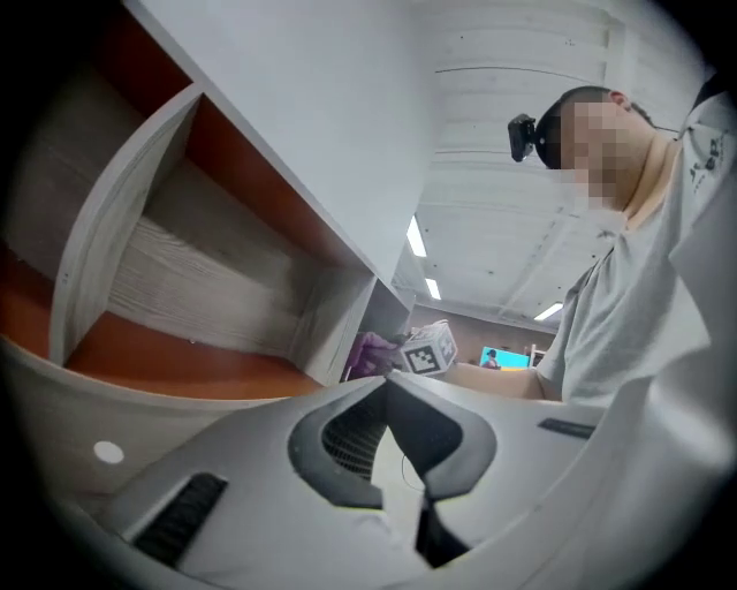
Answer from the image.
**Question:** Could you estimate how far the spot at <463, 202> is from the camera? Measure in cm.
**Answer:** approx. 176.1 cm

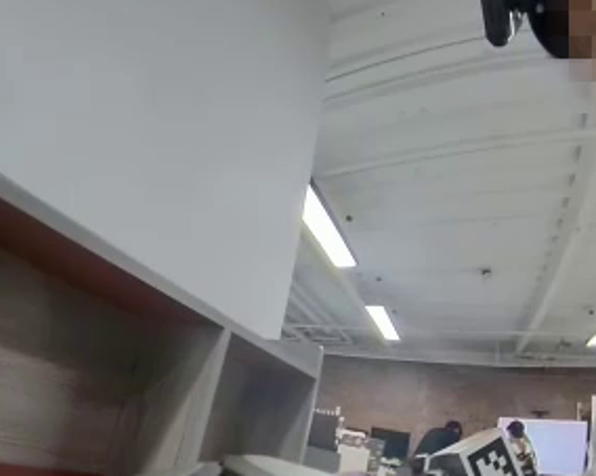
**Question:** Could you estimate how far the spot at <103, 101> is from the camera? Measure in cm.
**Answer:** approx. 35.3 cm

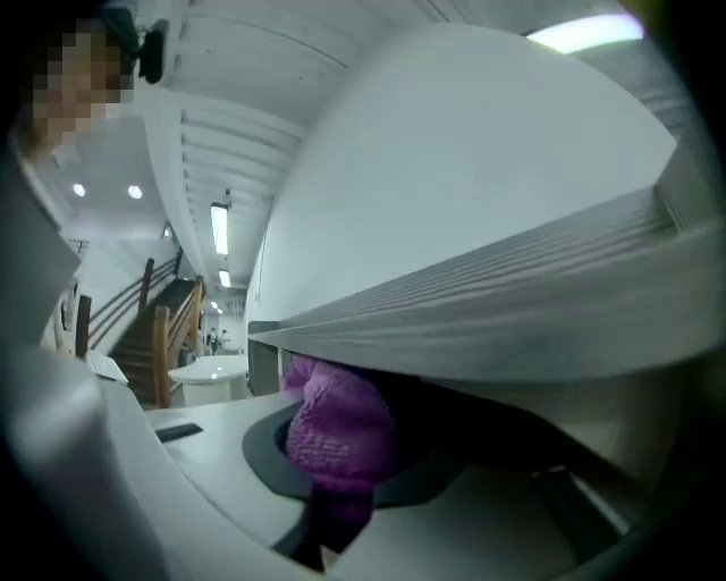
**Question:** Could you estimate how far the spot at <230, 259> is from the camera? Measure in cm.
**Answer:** approx. 286.8 cm

